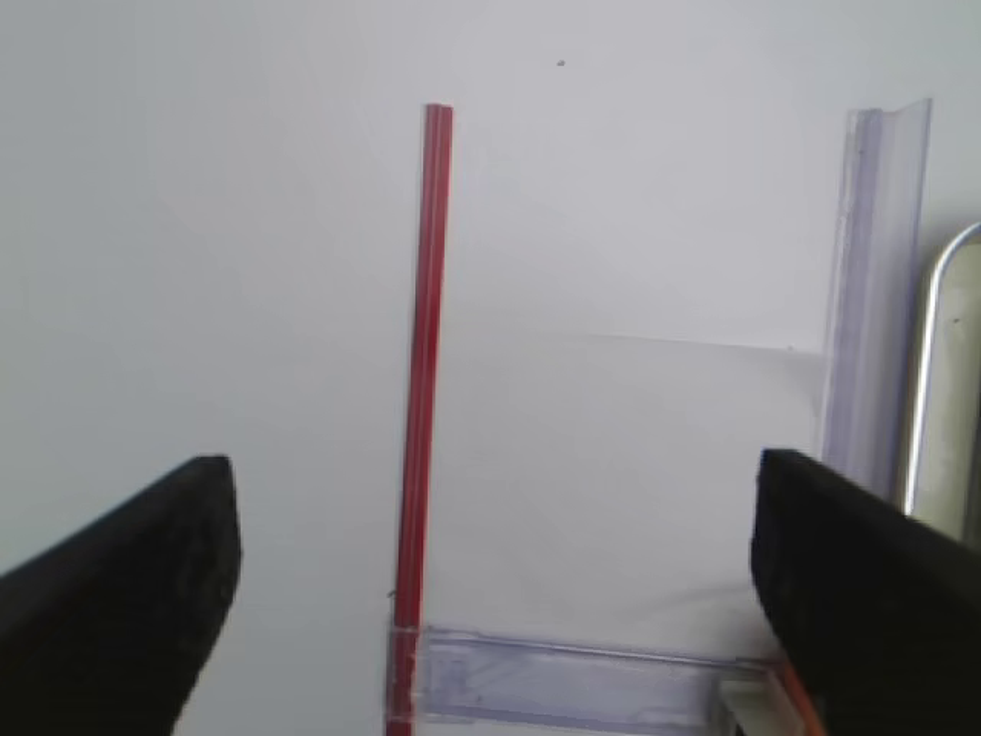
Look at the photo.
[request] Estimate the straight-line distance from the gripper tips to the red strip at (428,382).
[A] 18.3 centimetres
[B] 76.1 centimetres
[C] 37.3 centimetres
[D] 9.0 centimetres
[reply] [A] 18.3 centimetres
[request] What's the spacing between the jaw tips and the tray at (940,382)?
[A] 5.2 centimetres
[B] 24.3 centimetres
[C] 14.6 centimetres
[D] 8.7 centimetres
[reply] [B] 24.3 centimetres
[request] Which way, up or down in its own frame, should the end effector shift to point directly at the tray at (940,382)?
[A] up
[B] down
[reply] [B] down
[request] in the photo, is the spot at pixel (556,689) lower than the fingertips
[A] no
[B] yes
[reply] [B] yes
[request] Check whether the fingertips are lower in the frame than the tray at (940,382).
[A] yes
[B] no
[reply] [A] yes
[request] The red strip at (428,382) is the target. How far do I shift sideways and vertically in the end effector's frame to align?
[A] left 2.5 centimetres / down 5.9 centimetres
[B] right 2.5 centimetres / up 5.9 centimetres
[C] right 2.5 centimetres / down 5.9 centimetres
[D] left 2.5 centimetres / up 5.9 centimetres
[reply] [A] left 2.5 centimetres / down 5.9 centimetres
